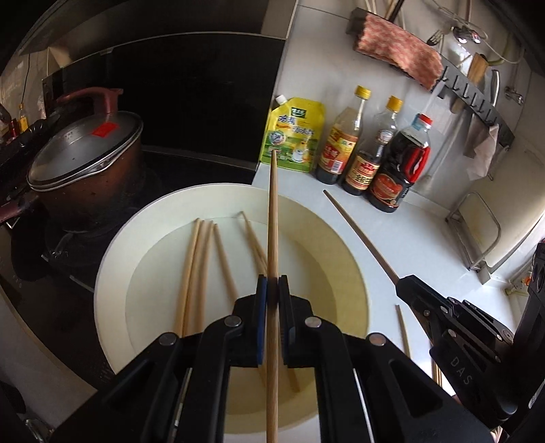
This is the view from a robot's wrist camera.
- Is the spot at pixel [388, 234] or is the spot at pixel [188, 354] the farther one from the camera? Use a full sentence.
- Comparing the spot at pixel [188, 354] and the spot at pixel [388, 234], the more distant object is the spot at pixel [388, 234].
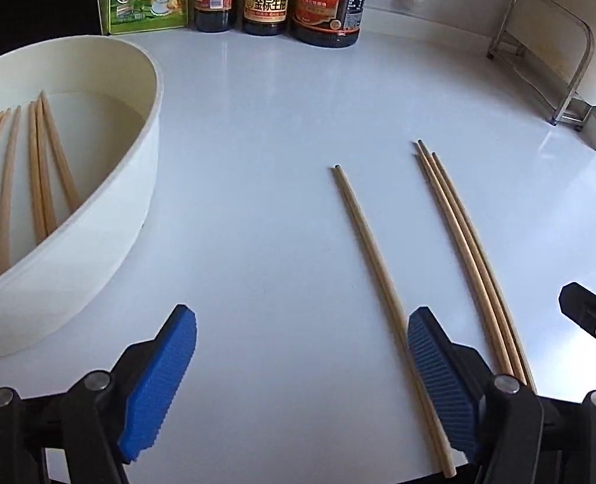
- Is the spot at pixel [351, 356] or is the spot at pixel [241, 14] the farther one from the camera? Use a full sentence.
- Comparing the spot at pixel [241, 14] and the spot at pixel [351, 356], the more distant object is the spot at pixel [241, 14].
